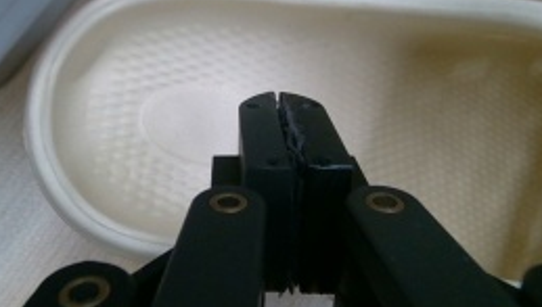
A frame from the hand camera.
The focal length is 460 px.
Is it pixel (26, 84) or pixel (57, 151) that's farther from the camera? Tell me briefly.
Probably pixel (26, 84).

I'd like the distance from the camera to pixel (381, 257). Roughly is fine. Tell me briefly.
About 0.06 m.

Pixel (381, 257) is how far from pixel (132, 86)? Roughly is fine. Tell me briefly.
~0.09 m

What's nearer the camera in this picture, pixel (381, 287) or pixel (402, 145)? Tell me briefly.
It's pixel (381, 287).

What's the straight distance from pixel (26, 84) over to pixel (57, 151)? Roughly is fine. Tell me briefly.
0.05 m

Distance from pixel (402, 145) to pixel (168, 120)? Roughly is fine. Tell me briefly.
Close to 0.09 m.

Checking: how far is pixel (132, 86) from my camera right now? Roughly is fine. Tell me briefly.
I'd say 0.13 m.

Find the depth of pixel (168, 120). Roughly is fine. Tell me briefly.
0.14 m.

